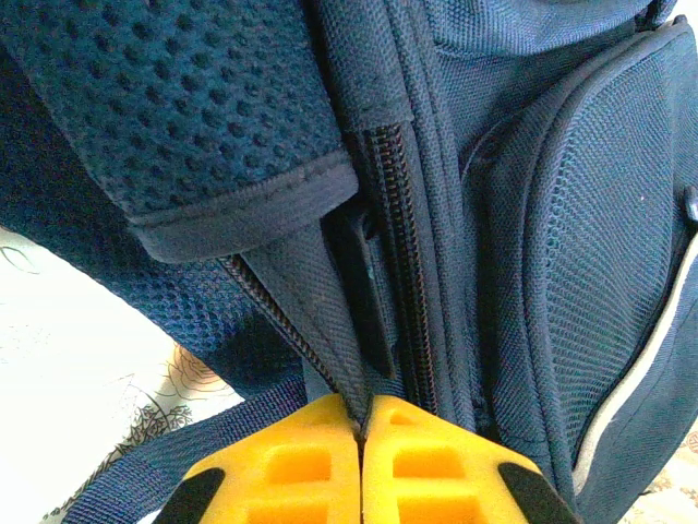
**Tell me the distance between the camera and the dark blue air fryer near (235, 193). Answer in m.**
no dark blue air fryer in view

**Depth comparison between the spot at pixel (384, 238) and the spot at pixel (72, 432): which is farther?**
spot at pixel (72, 432)

